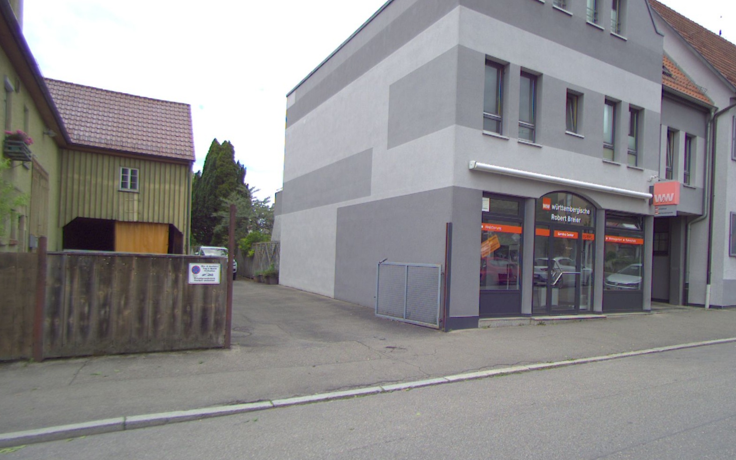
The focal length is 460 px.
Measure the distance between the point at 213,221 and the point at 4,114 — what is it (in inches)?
759

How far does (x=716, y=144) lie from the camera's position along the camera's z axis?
1511cm

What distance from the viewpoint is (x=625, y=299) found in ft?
41.7

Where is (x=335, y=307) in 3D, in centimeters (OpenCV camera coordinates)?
(-83, 195, 1198)

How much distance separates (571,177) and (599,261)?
254 cm

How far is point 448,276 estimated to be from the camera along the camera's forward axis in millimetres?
9593

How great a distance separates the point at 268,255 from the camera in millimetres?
21800

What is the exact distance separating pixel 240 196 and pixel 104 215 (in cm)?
680

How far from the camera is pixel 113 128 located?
72.2 feet

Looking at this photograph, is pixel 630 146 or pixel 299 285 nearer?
pixel 630 146

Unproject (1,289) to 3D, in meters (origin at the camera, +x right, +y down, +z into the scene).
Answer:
(-4.68, 0.74, 6.17)

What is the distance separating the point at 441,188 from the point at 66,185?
1810cm

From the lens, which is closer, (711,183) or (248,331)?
(248,331)

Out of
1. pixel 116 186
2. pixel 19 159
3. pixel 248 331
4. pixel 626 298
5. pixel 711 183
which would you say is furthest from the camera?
pixel 116 186

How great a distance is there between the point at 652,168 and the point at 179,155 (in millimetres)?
19532

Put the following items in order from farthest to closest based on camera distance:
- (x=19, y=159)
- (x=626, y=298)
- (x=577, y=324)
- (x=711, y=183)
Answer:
1. (x=711, y=183)
2. (x=626, y=298)
3. (x=19, y=159)
4. (x=577, y=324)

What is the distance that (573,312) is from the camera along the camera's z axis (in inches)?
442

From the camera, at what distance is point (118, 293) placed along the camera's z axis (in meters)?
6.76

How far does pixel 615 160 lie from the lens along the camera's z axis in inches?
487

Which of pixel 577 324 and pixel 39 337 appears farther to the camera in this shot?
pixel 577 324

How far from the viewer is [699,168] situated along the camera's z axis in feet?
50.9

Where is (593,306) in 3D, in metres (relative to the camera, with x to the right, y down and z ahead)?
(6.05, 1.96, 11.96)

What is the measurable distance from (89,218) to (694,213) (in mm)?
28437
